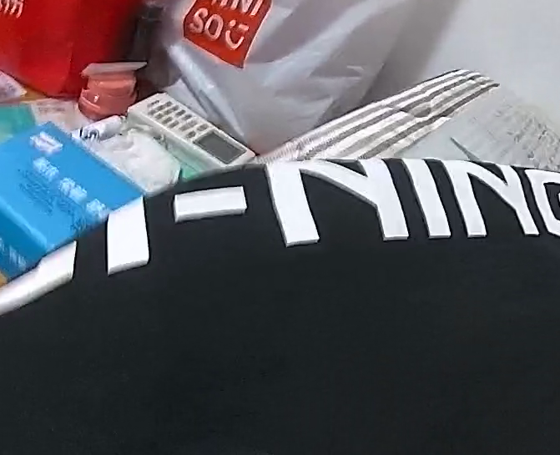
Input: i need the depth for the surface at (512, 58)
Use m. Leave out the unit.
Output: 0.457
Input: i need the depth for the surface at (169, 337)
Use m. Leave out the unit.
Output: 0.142
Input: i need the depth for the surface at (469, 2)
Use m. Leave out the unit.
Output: 0.459
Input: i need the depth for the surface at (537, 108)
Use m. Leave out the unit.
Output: 0.461
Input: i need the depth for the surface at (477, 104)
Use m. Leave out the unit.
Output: 0.380
